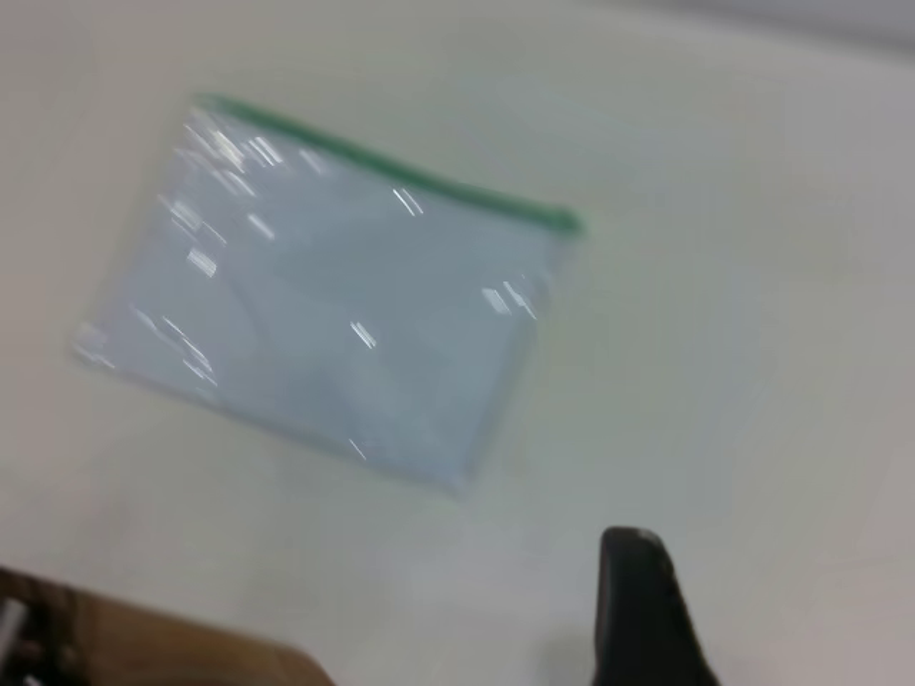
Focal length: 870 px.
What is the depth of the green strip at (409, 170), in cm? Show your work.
Actual size ≈ 31.4 cm
Opposite edges: (196, 100), (581, 227)
Apparent size = sqrt((581 - 196)^2 + (227 - 100)^2) = 405 px
Distance = focal length * actual size / apparent size = 870 * 31.4 / 405 = 67.5 cm
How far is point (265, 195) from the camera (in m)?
0.651
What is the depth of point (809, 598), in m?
0.548
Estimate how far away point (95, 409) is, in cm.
60.7
